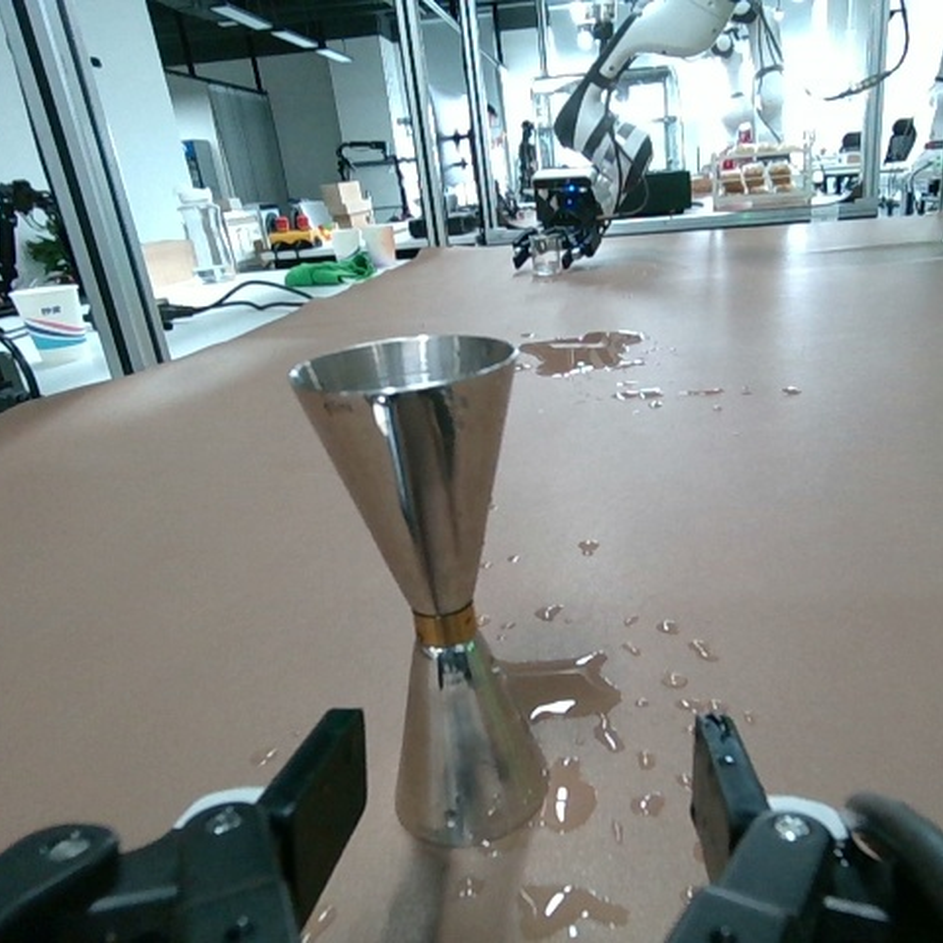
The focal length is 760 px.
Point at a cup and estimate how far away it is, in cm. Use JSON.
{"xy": [48, 309], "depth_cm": 90.4}
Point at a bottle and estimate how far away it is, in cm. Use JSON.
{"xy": [201, 215], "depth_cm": 169.3}
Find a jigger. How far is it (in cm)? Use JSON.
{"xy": [405, 411], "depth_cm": 14.4}
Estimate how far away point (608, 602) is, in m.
0.287
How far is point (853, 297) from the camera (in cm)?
83.4
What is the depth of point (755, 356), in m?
0.624
